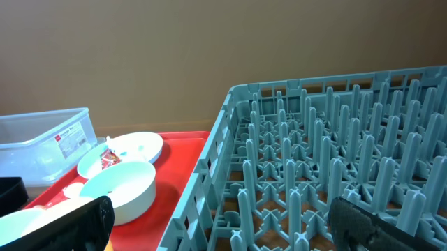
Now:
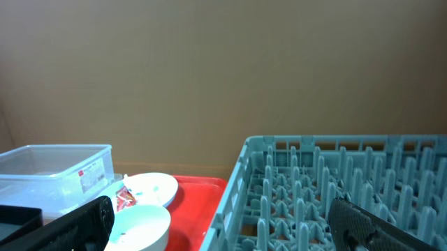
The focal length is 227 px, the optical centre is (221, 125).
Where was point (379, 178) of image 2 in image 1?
[366, 115]
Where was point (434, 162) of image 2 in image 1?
[420, 93]
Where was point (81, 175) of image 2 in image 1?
[58, 140]
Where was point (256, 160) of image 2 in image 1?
[242, 110]
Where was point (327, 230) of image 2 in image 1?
[314, 168]
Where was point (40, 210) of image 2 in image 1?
[19, 178]
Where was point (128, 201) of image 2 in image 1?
[112, 161]
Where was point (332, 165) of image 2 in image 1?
[319, 107]
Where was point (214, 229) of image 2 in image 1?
[197, 174]
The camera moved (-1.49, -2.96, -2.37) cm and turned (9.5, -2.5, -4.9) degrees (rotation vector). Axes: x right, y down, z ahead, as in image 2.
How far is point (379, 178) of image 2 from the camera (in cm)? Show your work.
Match in image 1: (366, 115)
Lens distortion: small
Corrected for the turn = (366, 115) rotated by (-9.5, 2.5, 4.9) degrees = (381, 166)
Disparity in y = 166 - 178 = -12 px
Pixels from centre = 166 - 125 = 41 px
Depth = (focal length * move down - pixels from centre * move ahead) / disparity = (227 * (-2.96) - 41 * (-2.37)) / (-12) = (-671.92 - (-97.17)) / (-12) = -574.75 / (-12) = 47.9 cm
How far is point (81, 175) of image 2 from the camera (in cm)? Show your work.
Match in image 1: (58, 140)
Lens distortion: small
Corrected for the turn = (58, 140) rotated by (-9.5, 2.5, 4.9) degrees = (67, 164)
Disparity in x = 67 - 81 = -14 px
Pixels from centre = 67 - 221 = -154 px
Depth = (focal length * move right - pixels from centre * move ahead) / disparity = (227 * (-1.49) - (-154) * (-2.37)) / (-14) = (-338.23 - 364.98) / (-14) = -703.21 / (-14) = 50.2 cm
